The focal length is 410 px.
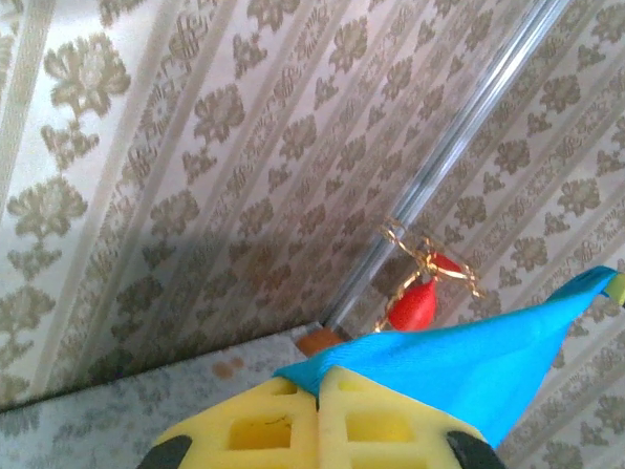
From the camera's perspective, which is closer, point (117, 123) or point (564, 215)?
point (117, 123)

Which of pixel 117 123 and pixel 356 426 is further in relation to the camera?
pixel 117 123

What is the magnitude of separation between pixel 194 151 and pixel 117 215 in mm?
109

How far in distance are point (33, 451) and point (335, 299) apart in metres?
0.682

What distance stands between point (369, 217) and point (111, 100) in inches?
23.52

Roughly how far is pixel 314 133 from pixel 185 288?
29.4 cm

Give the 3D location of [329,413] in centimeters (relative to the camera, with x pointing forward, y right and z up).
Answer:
(6.9, 0.3, -3.1)

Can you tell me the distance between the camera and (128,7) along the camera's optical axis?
326 mm

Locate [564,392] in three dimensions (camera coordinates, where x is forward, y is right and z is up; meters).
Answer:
(0.752, 0.470, -0.295)

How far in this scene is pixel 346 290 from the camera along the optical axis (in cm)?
100.9

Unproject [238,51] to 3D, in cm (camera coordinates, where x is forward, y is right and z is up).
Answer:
(41.7, -7.6, 18.6)

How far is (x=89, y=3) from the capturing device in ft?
1.006

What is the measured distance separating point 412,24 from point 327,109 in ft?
0.554

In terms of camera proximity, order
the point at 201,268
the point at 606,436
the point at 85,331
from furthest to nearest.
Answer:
the point at 606,436
the point at 201,268
the point at 85,331

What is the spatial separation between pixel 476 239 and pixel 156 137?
67.4cm

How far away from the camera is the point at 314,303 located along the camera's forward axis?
97.0 cm

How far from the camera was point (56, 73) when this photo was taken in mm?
320

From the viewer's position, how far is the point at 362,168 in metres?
0.725

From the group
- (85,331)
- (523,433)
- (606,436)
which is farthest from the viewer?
(523,433)

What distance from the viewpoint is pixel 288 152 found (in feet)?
1.868

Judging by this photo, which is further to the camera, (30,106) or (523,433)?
(523,433)

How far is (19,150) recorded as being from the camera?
0.338 meters

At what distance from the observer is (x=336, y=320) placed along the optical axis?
1.037 metres
